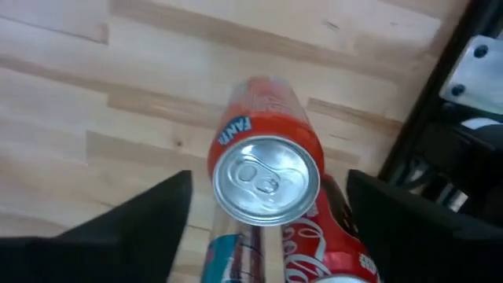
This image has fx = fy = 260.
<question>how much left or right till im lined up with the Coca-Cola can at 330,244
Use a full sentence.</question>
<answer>The lateral shift required before the jaws line up with the Coca-Cola can at 330,244 is 1.7 inches to the right.</answer>
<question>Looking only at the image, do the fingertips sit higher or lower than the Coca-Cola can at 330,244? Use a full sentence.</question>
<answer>The fingertips are higher in the image.</answer>
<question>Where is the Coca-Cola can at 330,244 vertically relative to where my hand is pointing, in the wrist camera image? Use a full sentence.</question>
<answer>In the end effector frame, the vertical misalignment between the approach axis and the Coca-Cola can at 330,244 is 2.8 inches down.</answer>
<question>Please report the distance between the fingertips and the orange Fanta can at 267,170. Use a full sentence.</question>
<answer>The distance from the fingertips to the orange Fanta can at 267,170 is 0.6 inches.</answer>
